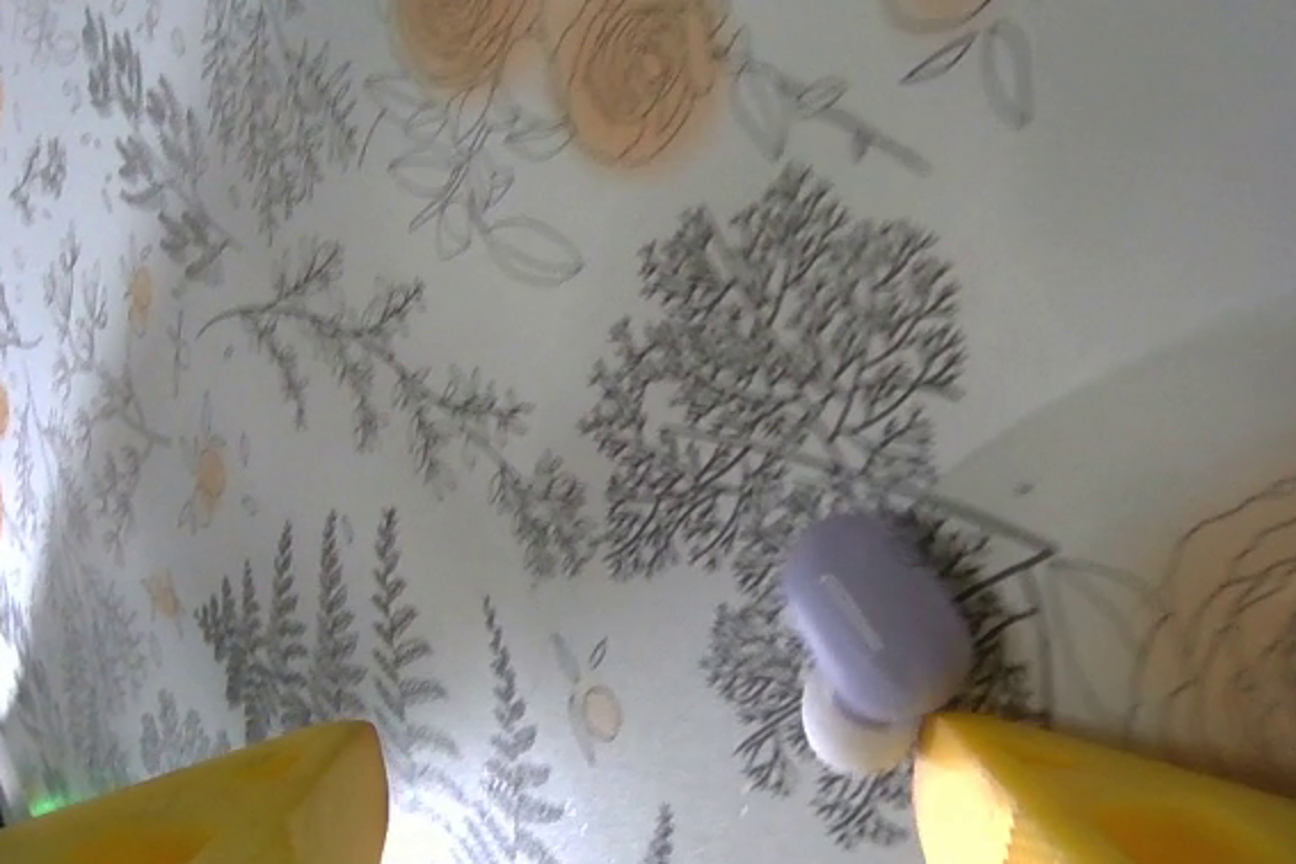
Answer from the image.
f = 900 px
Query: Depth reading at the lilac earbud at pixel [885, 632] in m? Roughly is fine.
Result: 0.09 m
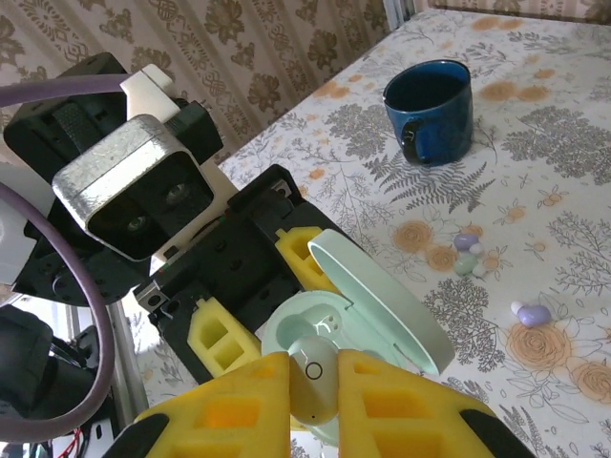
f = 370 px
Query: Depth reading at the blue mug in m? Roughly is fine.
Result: 0.43 m
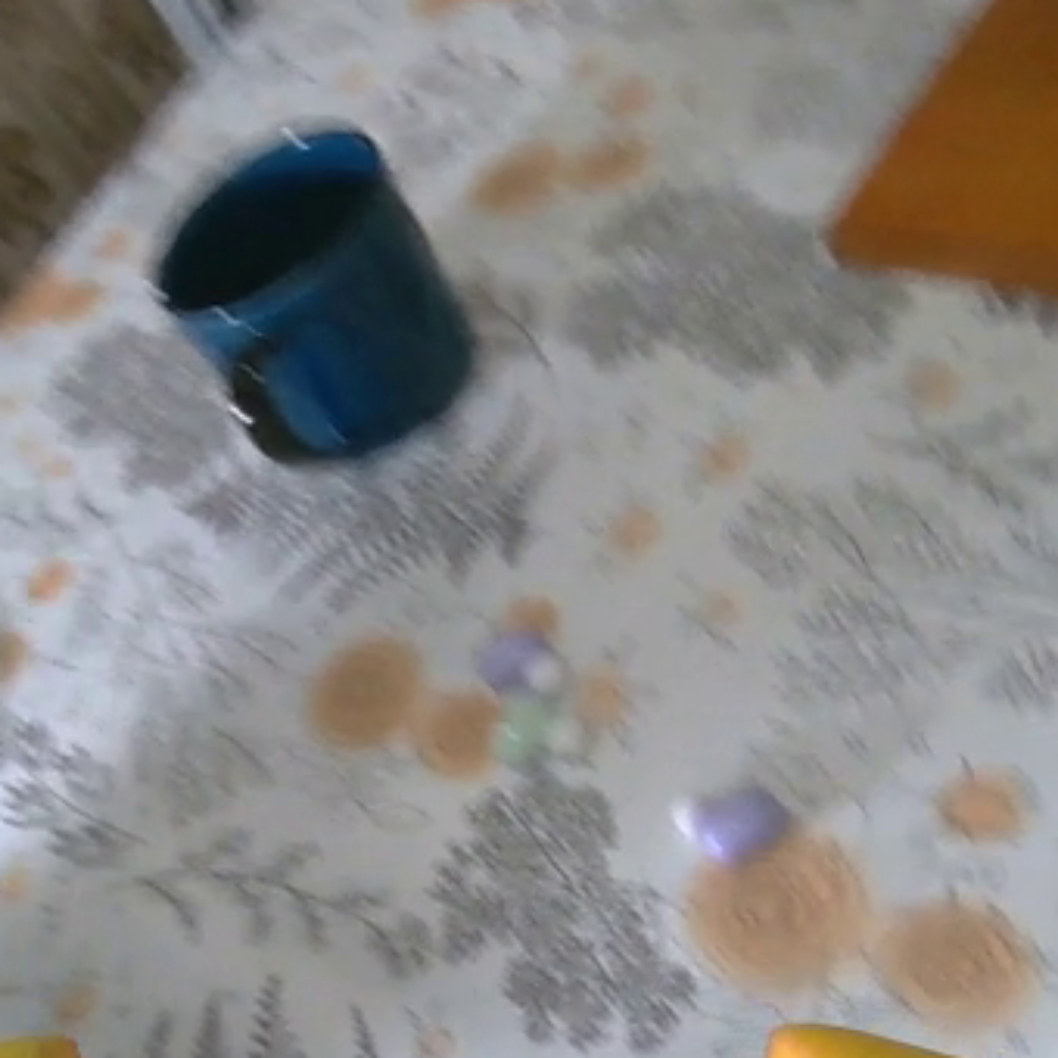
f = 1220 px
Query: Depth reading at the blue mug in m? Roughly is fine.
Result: 0.37 m
